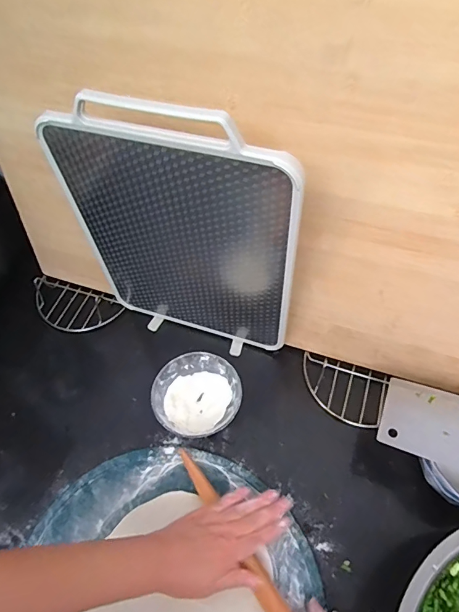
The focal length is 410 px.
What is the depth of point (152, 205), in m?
0.503
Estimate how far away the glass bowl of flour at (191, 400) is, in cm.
59.0
